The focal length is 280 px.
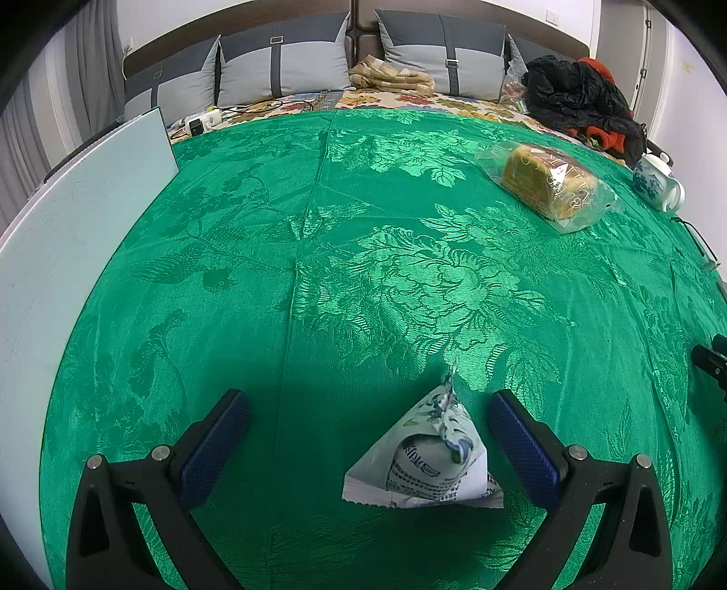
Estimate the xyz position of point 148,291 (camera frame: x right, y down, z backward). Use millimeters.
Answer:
(-149, -14, -149)

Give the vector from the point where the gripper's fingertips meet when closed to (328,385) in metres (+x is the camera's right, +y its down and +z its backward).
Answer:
(-0.016, -0.003, 0.015)

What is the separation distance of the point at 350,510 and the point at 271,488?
3.1 cm

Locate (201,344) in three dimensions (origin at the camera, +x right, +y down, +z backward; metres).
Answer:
(-0.085, 0.017, -0.126)

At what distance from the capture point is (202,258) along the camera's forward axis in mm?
164

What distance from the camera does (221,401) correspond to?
0.092 metres

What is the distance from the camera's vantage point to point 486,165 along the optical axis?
0.224m

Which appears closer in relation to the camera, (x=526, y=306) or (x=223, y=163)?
(x=526, y=306)

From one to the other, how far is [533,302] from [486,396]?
6.7 centimetres

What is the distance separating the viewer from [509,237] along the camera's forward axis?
0.175 m

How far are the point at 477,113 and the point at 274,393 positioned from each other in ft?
3.066

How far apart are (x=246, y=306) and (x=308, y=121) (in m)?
0.337

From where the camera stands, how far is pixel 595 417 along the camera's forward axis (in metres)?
0.097

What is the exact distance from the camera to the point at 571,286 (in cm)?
14.7

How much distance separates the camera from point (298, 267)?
156 mm

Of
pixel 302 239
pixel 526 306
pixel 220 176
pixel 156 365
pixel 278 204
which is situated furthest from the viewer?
pixel 220 176

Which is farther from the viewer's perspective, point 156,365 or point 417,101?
point 417,101

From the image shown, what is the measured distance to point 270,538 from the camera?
0.075m

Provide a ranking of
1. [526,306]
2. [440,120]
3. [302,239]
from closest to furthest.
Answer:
1. [526,306]
2. [302,239]
3. [440,120]

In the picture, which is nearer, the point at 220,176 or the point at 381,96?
the point at 220,176

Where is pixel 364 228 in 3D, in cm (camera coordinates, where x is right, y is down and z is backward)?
(-0.1, -5.4, -17.7)

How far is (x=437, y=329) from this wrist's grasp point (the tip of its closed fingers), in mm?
43

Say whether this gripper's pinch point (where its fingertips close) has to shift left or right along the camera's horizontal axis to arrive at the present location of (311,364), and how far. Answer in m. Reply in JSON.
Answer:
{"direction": "left", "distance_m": 0.024}

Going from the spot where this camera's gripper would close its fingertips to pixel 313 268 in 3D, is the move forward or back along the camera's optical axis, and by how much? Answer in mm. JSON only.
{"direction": "forward", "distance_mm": 25}

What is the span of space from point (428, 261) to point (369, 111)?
1.162ft

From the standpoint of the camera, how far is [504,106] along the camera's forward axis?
2.690 feet

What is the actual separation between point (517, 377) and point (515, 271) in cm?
7.3
